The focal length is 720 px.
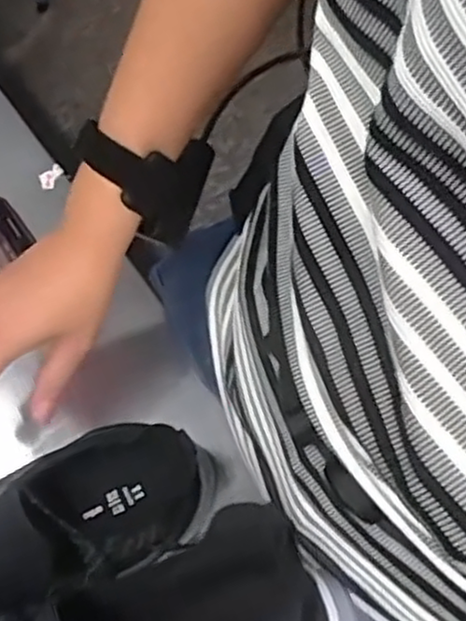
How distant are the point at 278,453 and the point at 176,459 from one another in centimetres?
16.3

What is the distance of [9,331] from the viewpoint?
41.4 centimetres

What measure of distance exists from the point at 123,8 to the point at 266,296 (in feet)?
4.71

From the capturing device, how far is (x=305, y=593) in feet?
1.13

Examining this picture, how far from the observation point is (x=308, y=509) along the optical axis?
0.35 m

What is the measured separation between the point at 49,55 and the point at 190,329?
1.28 m

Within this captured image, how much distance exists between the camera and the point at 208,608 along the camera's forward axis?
0.39 meters

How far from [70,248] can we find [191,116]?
0.10m

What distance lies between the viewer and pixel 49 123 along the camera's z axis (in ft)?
4.81

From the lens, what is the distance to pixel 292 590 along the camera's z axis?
341mm

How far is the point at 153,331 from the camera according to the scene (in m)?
0.72

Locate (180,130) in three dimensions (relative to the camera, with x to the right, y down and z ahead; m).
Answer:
(-0.029, -0.100, 0.396)

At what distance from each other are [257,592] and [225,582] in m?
0.02

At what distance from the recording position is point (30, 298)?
0.41m

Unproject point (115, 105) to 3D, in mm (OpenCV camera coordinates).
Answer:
(-66, -114, 393)

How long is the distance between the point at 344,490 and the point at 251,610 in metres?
0.11

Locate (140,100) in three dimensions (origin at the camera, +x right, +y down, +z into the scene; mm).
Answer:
(-51, -115, 386)

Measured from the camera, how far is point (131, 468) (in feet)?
1.65
